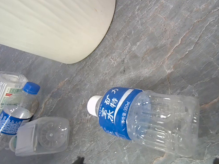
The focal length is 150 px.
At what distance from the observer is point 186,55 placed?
7.76 inches

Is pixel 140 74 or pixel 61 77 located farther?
pixel 61 77

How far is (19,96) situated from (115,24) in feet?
0.930

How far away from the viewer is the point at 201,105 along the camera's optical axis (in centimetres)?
17.0

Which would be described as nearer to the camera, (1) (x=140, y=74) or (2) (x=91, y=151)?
(1) (x=140, y=74)

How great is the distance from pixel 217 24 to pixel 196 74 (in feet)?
0.240

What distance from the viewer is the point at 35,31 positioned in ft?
0.879

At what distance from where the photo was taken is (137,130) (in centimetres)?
17.0

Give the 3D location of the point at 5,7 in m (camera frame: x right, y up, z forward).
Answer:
(-0.126, 0.089, 0.231)

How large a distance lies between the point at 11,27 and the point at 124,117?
0.205m

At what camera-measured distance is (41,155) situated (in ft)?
1.245

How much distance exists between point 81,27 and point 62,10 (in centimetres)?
4.0

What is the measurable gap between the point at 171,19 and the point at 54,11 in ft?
0.593

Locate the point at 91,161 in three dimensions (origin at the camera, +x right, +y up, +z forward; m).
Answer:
(-0.028, -0.131, 0.276)

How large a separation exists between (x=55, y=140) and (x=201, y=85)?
267 mm

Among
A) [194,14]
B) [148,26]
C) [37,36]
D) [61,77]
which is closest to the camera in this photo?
[194,14]

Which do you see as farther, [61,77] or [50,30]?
[61,77]

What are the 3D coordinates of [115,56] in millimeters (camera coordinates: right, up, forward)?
(14, 47, 294)

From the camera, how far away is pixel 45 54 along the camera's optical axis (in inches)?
13.01

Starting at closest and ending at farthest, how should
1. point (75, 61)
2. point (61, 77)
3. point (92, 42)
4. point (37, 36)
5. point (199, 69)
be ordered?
1. point (199, 69)
2. point (37, 36)
3. point (92, 42)
4. point (75, 61)
5. point (61, 77)

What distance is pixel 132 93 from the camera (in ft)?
0.607

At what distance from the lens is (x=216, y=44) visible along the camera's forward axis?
0.172 m

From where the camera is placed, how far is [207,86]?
169mm
